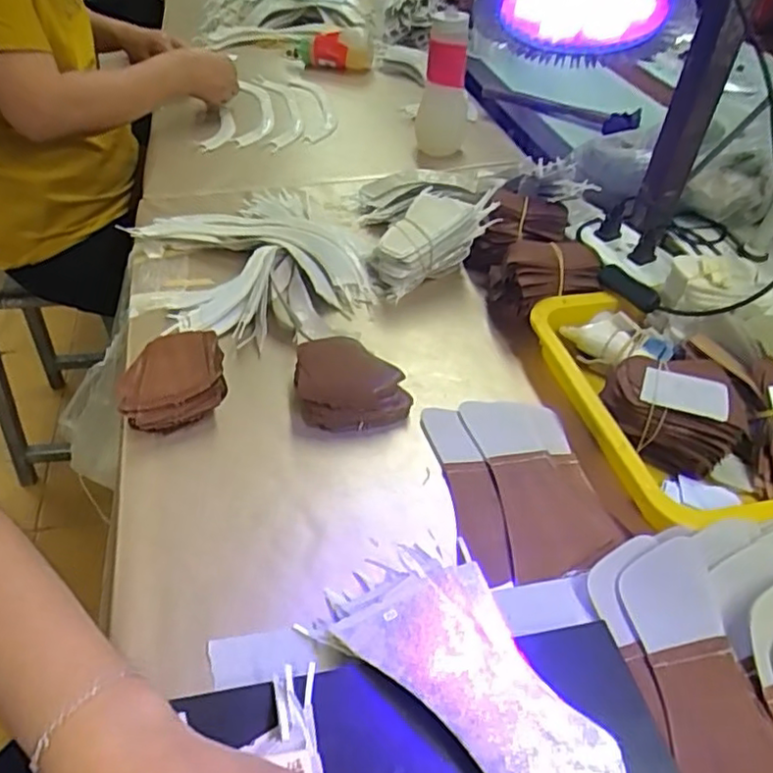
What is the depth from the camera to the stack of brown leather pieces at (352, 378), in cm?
53.5
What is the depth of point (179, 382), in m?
0.514
